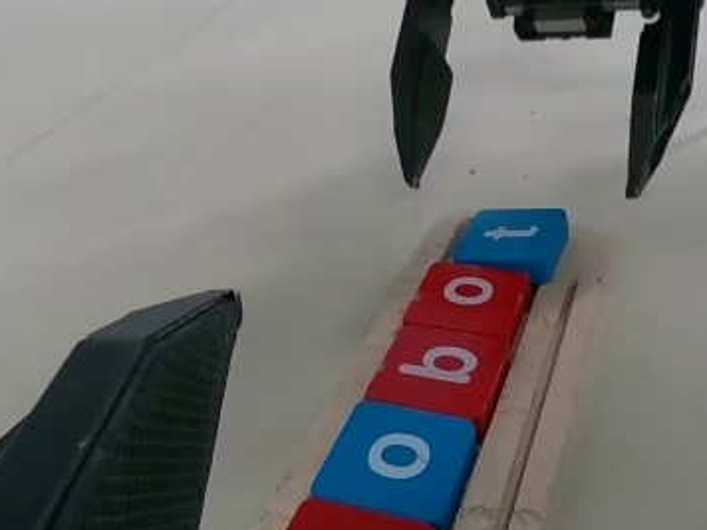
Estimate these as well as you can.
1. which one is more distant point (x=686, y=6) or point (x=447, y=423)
point (x=686, y=6)
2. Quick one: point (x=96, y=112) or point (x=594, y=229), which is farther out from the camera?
point (x=96, y=112)
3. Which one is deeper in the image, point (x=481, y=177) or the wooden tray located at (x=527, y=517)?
point (x=481, y=177)
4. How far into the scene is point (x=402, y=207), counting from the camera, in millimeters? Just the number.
279
